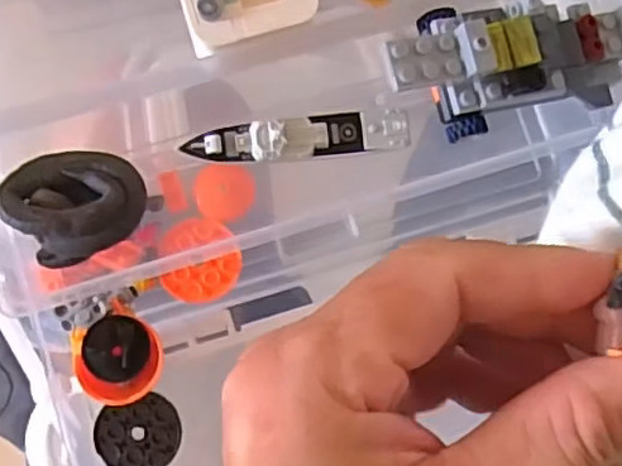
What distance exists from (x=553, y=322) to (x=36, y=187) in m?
0.158

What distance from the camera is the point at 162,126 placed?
35.0 centimetres

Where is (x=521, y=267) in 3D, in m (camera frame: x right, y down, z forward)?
(0.050, 0.008, 0.177)

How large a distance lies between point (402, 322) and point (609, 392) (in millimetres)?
52

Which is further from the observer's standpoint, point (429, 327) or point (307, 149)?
point (307, 149)

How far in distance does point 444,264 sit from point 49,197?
5.07 inches

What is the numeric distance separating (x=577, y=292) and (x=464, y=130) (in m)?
0.091

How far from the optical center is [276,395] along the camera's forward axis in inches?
6.34

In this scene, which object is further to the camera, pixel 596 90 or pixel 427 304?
pixel 596 90

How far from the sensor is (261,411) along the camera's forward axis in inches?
6.34

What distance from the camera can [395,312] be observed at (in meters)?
0.166

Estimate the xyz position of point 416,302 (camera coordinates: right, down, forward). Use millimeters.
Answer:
(24, 16, 168)

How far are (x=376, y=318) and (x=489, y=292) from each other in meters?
0.030

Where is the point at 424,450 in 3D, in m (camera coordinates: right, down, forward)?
(0.026, 0.050, 0.171)

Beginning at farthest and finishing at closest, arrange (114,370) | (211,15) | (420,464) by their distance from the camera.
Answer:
1. (114,370)
2. (211,15)
3. (420,464)

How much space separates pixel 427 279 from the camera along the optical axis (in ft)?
0.556

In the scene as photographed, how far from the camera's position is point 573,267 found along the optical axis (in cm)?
18.0

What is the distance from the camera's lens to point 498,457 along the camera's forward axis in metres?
0.169

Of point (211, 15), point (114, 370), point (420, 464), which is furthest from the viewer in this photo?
point (114, 370)

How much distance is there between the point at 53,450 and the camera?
27.4 centimetres

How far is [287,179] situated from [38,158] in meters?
0.203

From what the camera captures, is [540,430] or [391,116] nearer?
[540,430]

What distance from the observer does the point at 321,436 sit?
6.23 inches
